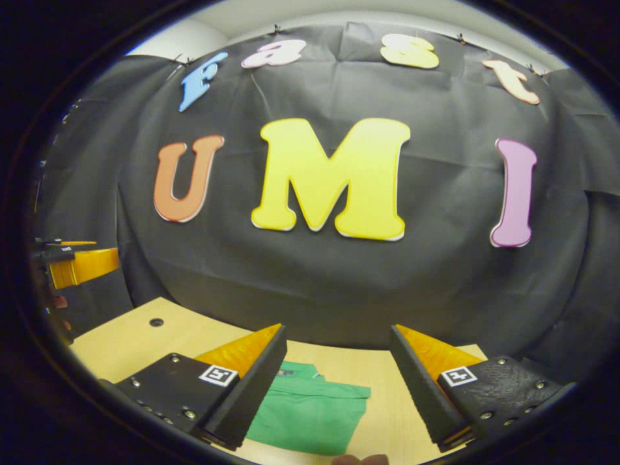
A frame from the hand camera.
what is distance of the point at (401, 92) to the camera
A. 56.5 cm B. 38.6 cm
B.
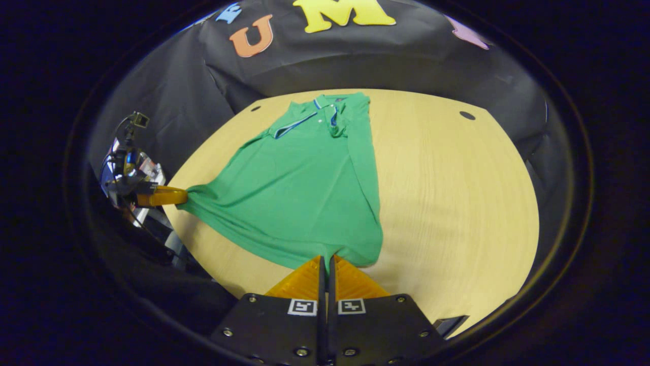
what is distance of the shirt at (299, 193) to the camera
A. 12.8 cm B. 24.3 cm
B.
